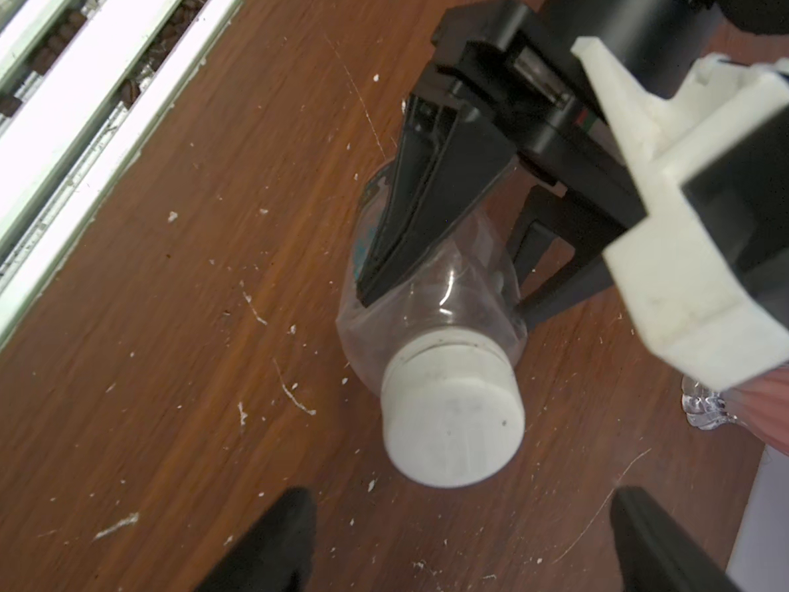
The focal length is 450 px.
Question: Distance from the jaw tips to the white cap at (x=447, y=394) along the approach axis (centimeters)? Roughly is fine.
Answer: It's 3 cm.

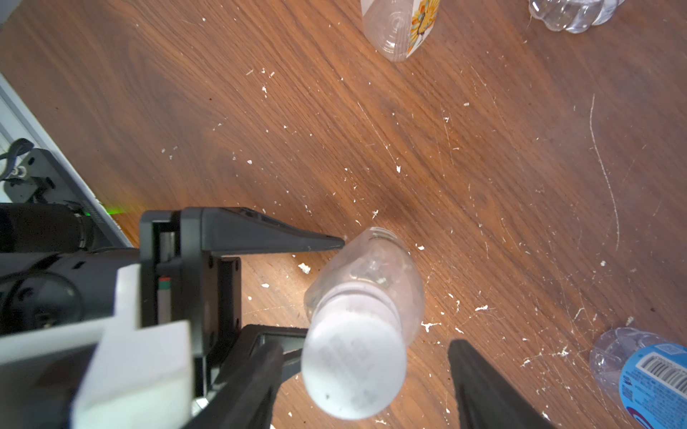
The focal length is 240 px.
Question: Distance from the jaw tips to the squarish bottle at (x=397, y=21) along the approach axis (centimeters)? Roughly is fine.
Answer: It's 19 cm.

